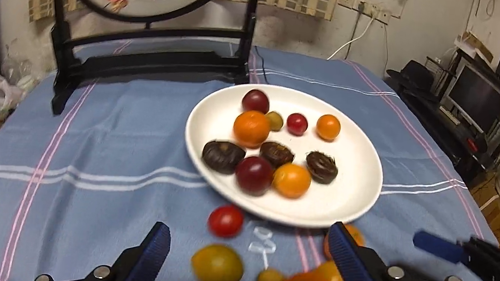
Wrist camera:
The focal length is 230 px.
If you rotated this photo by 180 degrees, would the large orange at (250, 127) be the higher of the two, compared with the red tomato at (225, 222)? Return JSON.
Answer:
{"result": "no"}
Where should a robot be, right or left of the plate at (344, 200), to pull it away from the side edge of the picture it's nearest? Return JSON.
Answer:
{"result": "left"}
